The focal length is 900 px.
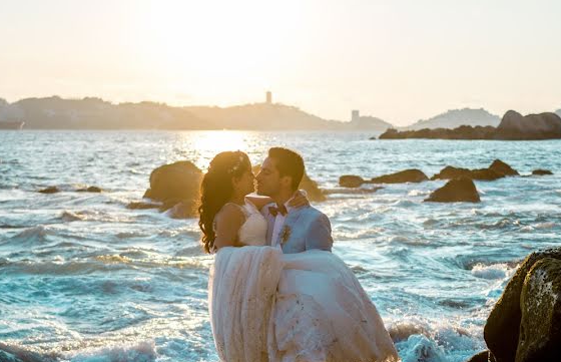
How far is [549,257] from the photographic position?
792 cm

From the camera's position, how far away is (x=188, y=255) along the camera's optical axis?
1808 centimetres

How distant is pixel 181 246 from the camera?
19364 millimetres

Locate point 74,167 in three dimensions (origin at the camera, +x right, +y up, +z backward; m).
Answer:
(-12.67, 0.79, -55.43)

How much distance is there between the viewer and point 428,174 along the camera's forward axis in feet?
158

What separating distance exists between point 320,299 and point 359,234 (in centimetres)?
1706

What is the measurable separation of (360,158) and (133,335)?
59.5 meters

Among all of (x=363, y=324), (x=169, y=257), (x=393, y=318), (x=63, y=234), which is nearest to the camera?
(x=363, y=324)

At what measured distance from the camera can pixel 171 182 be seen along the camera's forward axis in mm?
30302

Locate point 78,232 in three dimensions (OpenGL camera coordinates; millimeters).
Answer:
(-4844, -1227, -21534)

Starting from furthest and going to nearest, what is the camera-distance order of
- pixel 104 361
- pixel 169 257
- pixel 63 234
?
pixel 63 234 > pixel 169 257 > pixel 104 361

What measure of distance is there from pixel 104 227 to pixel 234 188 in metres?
18.9

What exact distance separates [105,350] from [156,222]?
14957 millimetres

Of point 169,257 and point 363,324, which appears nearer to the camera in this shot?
point 363,324

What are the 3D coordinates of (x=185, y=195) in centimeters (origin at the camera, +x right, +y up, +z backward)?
(-311, -46, -2955)

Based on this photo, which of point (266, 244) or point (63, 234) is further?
point (63, 234)

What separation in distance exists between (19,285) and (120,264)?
7.43 feet

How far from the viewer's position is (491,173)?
40800 millimetres

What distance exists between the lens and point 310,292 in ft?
15.0

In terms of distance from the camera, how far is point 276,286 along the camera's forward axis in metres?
4.64

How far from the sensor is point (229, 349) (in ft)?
15.4

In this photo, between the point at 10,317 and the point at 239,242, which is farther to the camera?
the point at 10,317

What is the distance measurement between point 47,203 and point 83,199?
1.82m
